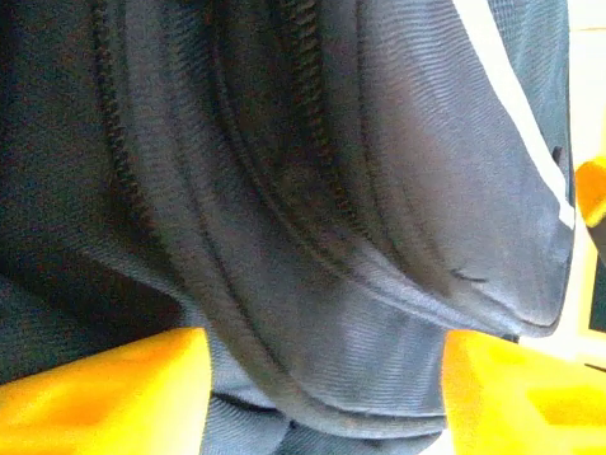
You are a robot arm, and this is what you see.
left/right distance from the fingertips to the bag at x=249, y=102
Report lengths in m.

0.012 m to the left

